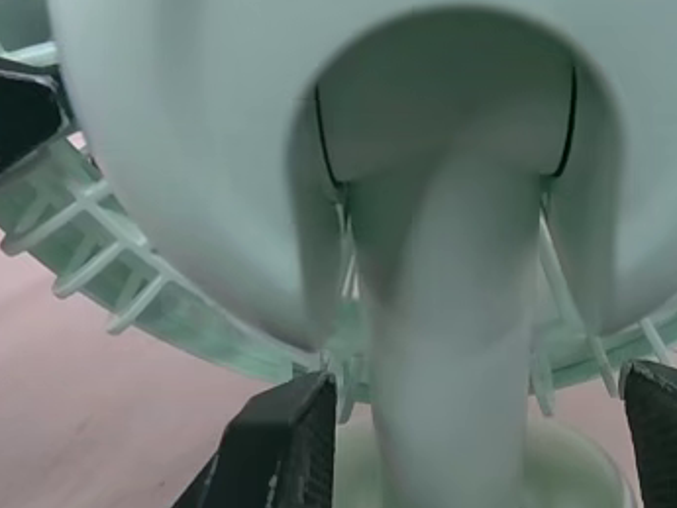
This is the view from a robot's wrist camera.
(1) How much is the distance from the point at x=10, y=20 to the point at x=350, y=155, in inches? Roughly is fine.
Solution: Looks like 2 in.
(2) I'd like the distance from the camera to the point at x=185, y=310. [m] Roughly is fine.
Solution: Depth: 0.11 m.
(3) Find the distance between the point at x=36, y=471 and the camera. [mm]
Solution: Around 273 mm.
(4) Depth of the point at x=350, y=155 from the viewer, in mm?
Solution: Around 70 mm.
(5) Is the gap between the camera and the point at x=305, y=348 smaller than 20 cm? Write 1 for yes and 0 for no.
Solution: 1
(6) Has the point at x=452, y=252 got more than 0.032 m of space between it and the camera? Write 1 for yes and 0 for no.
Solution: 1
